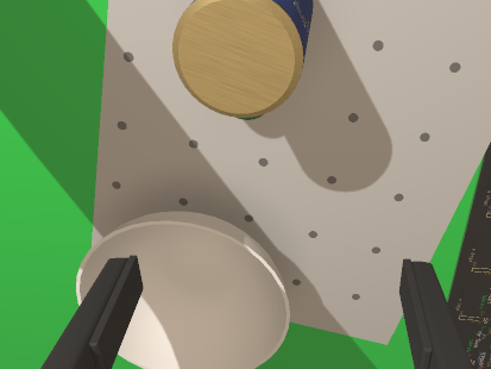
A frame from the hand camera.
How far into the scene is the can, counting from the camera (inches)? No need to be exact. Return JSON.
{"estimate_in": 10}
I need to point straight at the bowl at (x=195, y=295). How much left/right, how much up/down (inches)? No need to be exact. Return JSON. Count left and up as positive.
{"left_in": 4, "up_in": -10}
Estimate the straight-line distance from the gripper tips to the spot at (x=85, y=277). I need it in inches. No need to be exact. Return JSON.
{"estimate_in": 14}
